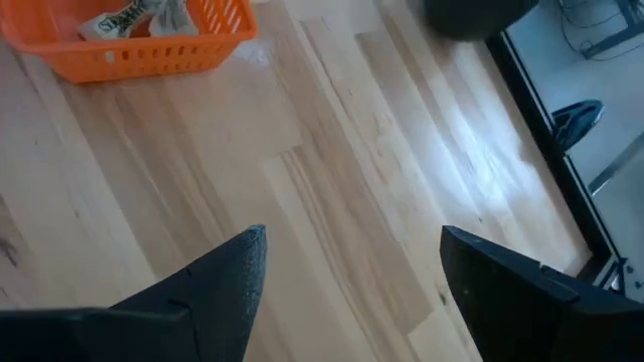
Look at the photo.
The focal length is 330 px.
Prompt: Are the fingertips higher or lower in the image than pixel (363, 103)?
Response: lower

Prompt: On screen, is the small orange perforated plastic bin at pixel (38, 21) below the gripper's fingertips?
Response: no

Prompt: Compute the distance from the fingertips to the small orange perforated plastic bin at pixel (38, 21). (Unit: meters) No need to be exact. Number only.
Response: 0.20

